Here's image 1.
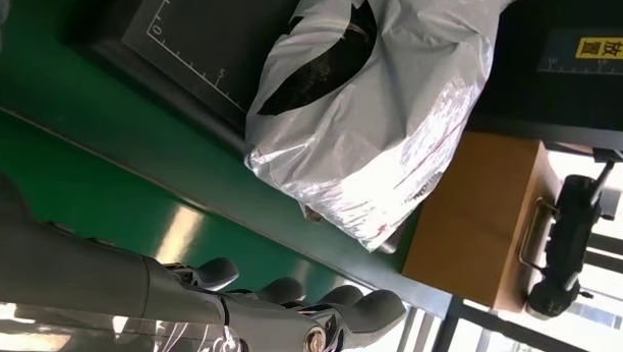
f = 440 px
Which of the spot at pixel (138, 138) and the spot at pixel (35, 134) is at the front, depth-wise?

the spot at pixel (35, 134)

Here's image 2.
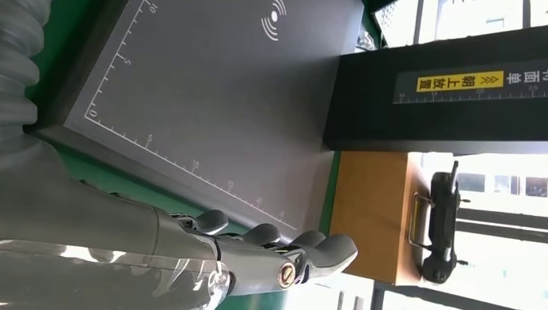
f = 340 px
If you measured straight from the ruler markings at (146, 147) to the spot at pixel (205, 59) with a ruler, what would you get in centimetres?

~9.5 cm

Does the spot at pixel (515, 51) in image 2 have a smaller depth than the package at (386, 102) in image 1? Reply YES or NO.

NO

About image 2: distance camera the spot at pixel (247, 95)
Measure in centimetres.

~33.5 cm

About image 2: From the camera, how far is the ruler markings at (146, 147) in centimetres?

~24.1 cm

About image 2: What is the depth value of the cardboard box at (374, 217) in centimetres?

~54.4 cm

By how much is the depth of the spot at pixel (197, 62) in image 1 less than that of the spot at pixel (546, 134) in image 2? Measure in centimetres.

12.2 cm

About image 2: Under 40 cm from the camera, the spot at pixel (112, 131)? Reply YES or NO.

YES

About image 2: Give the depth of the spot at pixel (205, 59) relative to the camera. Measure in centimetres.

~28.7 cm

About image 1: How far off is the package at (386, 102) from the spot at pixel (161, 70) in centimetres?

~11.9 cm

